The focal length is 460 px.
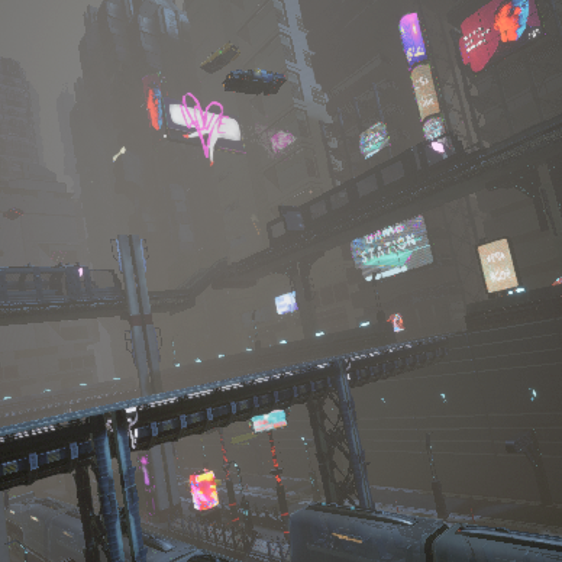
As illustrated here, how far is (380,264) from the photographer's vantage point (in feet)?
171

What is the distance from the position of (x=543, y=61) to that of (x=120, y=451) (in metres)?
45.0

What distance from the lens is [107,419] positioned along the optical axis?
793 inches

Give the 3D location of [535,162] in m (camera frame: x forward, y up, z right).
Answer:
(34.42, 8.54, 18.58)

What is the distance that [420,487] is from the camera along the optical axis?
3752 cm

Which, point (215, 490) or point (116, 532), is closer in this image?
point (116, 532)

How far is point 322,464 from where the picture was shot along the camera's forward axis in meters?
27.4

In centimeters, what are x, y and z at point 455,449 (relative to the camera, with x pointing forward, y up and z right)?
(3506, -1300, 1338)

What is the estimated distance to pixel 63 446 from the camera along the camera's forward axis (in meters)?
16.8

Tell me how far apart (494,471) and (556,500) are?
4.10m

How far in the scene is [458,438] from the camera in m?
34.9

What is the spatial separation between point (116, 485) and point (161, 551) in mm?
32699

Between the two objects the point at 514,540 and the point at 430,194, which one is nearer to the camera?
the point at 514,540

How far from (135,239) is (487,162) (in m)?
32.0

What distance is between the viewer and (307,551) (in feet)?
77.6

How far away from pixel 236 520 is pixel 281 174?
4985 centimetres

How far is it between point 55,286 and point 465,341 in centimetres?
3810

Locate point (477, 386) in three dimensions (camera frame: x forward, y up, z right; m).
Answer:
(33.96, -7.82, 14.48)

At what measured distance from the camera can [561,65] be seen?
1577 inches

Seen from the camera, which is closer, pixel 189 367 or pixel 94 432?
pixel 94 432

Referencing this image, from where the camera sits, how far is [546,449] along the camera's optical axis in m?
30.4

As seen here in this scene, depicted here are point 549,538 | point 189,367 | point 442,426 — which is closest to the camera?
point 549,538

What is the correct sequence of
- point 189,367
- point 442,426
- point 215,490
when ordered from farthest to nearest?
point 189,367
point 215,490
point 442,426
